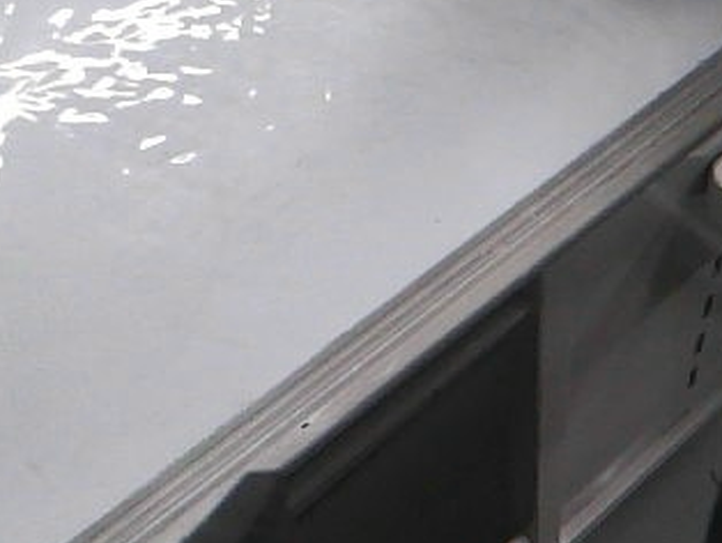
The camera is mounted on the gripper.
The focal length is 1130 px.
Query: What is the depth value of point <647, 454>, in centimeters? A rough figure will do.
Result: 73 cm
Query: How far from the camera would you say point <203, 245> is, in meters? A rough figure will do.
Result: 0.28 m
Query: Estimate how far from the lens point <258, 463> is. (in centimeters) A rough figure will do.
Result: 29 cm
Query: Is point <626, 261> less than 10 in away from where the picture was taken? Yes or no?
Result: no
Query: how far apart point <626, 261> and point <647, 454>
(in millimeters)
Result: 271 mm
